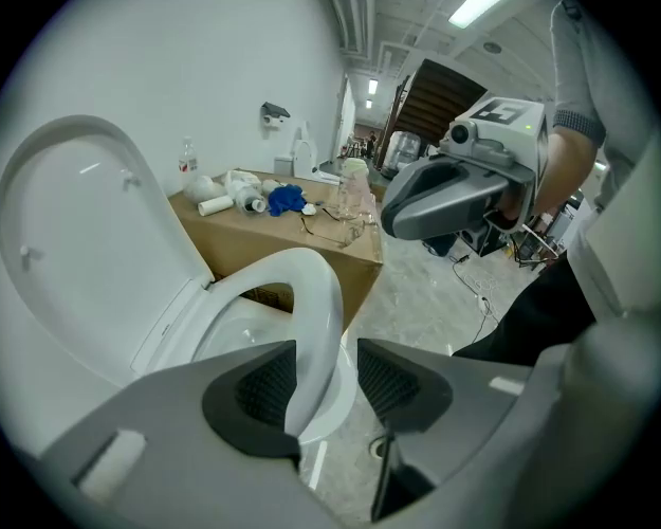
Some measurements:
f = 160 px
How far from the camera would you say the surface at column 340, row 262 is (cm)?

36.5 centimetres

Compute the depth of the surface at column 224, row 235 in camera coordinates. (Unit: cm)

37.3 centimetres

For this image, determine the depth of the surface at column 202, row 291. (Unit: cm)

40.3 centimetres

